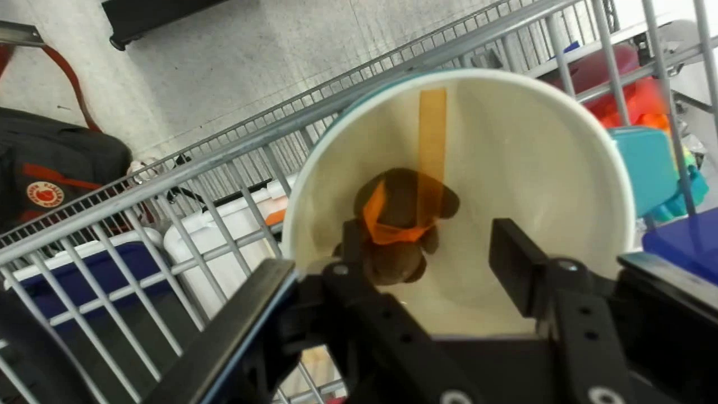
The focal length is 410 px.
straight-line distance the brown plush toy at pixel (401, 210) to the spot at (450, 261): 4 cm
the spot at (249, 327) depth estimate: 9 cm
viewer distance to the brown plush toy at pixel (401, 210): 19 cm
less depth (the spot at (109, 46) vs the spot at (377, 334)): the spot at (377, 334)
viewer distance to the spot at (193, 193): 94 cm
